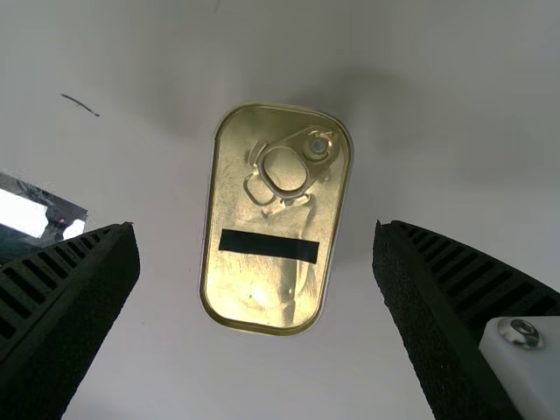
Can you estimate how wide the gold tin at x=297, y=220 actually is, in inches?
2.3 in

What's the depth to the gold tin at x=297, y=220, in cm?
15.2 cm

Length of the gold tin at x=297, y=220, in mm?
103 mm

